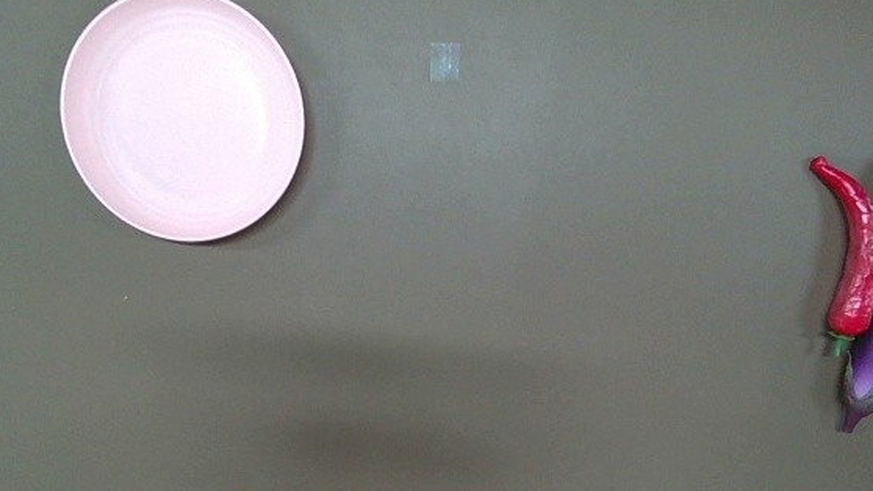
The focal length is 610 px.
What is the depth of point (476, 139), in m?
0.52
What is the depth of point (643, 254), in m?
0.54
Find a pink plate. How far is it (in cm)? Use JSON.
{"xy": [182, 111], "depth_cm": 51.1}
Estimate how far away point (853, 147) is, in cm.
52.1
